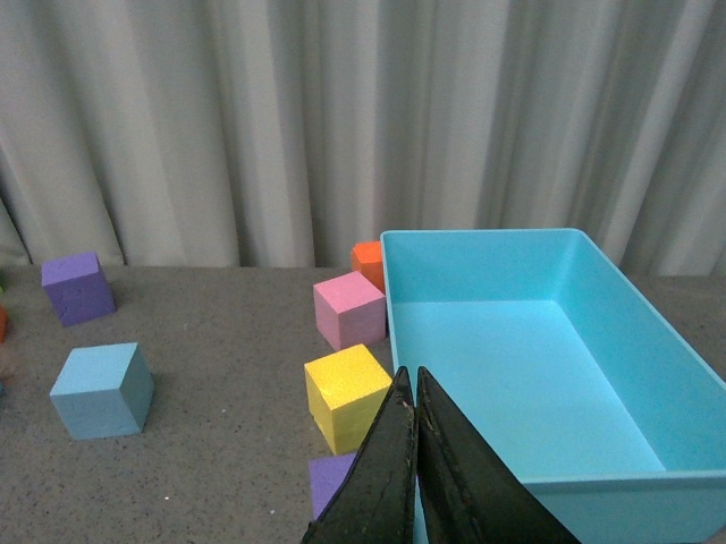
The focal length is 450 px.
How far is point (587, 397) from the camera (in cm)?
44.7
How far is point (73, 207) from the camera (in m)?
0.60
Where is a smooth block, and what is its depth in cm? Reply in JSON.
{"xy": [102, 391], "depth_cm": 37.6}
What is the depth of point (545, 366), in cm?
48.4
